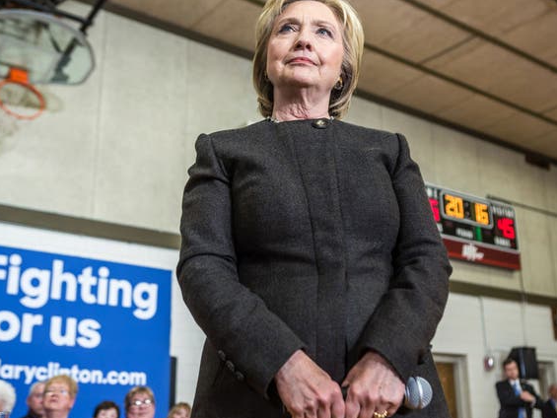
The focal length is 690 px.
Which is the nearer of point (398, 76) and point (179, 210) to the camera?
point (179, 210)

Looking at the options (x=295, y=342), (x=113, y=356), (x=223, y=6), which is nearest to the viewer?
(x=295, y=342)

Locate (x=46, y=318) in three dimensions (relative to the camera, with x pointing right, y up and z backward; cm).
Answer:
(-195, -93, -584)

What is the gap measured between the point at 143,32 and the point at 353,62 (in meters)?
6.34

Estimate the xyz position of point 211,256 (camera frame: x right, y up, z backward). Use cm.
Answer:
(-10, -7, -102)

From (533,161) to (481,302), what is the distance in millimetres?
2993

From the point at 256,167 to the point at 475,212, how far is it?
335 inches

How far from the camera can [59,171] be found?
632 centimetres

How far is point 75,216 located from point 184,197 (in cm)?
542

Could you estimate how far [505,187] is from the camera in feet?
34.4

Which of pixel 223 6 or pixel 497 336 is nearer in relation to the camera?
pixel 223 6

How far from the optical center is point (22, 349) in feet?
18.5

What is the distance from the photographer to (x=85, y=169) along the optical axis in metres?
6.47

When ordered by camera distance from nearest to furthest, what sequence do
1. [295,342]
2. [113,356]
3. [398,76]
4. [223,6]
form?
[295,342] < [113,356] < [223,6] < [398,76]

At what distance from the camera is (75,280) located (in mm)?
6053

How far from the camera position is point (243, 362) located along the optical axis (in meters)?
0.91

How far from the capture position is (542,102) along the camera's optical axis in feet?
30.9

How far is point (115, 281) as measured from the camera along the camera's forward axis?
6.28m

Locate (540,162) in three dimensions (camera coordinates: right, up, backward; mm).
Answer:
(4248, 759, -11195)

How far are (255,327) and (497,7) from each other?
7.07 m

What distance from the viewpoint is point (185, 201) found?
113 cm

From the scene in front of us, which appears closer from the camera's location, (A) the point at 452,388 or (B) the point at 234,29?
(B) the point at 234,29

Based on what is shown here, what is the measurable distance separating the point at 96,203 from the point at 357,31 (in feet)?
18.0
